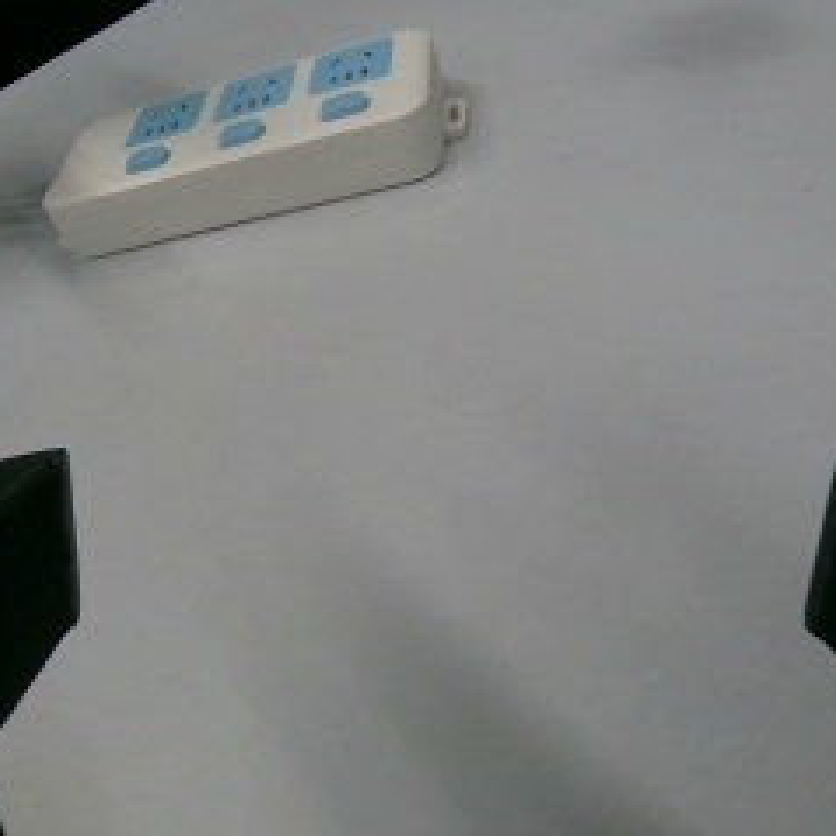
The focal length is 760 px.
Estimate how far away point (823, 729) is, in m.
0.137
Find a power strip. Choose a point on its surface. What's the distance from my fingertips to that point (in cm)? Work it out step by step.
Where the fingertips would meet: at (422, 460), depth ≈ 11.2 cm
Power strip: at (323, 127), depth ≈ 27.5 cm
Forward = object depth − fingertip depth = 27.5 − 11.2 = 16.3 cm
Right of the fingertips ≈ -2.3 cm
Down from the fingertips ≈ -11.1 cm
Straight-line distance = √(forward² + right² + down²) = √(16.3² + (-2.3)² + (-11.1)²) = 19.9 cm
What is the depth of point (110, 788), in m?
0.173
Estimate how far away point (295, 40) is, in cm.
40.0
